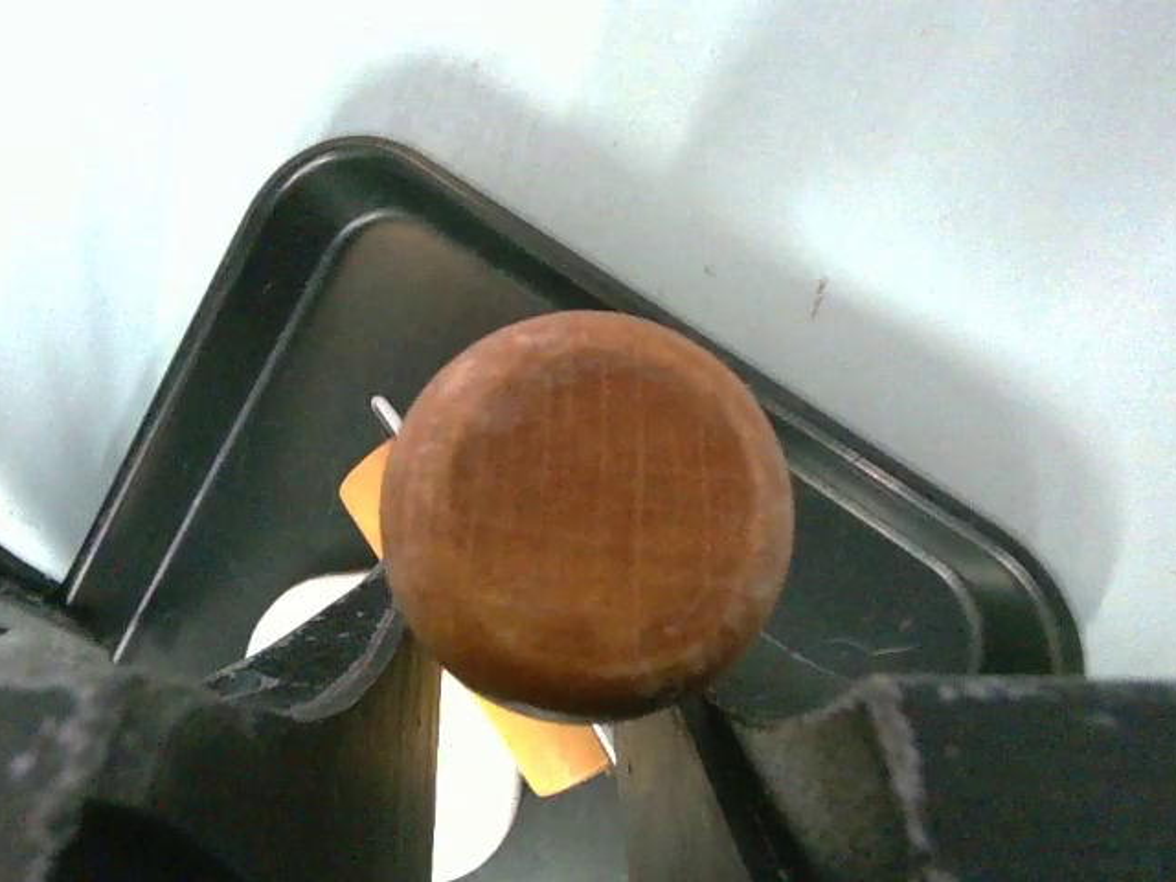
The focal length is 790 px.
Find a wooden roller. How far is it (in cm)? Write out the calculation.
Pixel: (587, 515)
Opposite edges: (381, 515), (792, 515)
Apparent size = 792 − 381 = 411 px
Physical size ≈ 3.9 cm
Depth = focal length × physical size ÷ apparent size = 790 × 3.9 ÷ 411 = 7.5 cm
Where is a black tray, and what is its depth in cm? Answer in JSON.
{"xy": [381, 265], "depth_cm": 23.6}
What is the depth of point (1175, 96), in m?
0.172
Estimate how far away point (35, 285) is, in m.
0.283
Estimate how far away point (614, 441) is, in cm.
7.3
